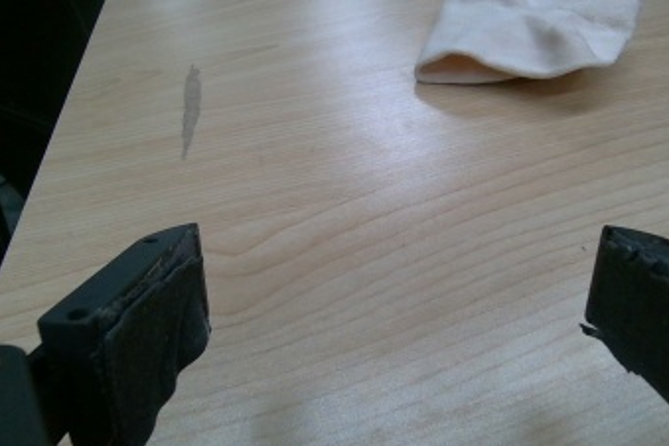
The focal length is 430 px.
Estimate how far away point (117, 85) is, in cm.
24.9
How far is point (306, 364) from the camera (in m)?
0.125
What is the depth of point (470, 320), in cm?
12.9
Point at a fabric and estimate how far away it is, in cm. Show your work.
Pixel: (500, 40)
Opposite edges: (429, 41), (626, 41)
Apparent size = 626 - 429 = 197 px
Real size ≈ 8.9 cm
Distance from the camera = focal length · real size / apparent size = 430 · 8.9 / 197 = 19.4 cm
